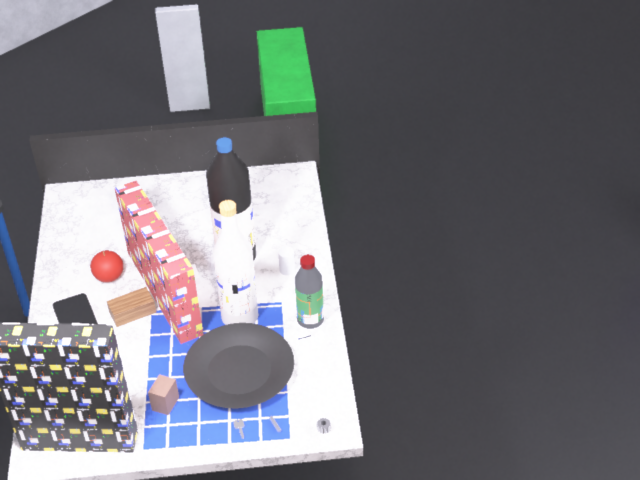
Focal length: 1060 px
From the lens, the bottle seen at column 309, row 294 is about 6.8 ft away.
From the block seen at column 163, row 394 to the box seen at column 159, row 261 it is 0.8 ft.
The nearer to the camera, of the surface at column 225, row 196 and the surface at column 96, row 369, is the surface at column 96, row 369.
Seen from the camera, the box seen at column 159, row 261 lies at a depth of 6.6 ft.
